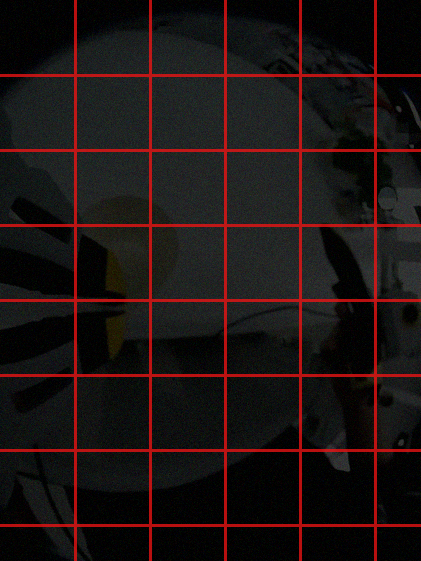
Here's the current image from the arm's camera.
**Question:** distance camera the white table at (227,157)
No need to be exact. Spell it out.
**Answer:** Eleven inches

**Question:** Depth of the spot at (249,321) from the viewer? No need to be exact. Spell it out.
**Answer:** Thirteen inches

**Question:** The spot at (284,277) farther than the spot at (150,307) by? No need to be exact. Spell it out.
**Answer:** Five inches

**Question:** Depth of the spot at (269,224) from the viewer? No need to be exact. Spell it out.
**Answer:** Thirteen inches

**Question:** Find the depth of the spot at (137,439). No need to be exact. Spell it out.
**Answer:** Six inches

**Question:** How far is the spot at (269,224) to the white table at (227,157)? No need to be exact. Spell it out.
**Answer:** Six inches

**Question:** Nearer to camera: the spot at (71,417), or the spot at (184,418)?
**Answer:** The spot at (71,417)

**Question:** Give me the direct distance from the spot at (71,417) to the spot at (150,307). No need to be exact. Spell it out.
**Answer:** Seven inches

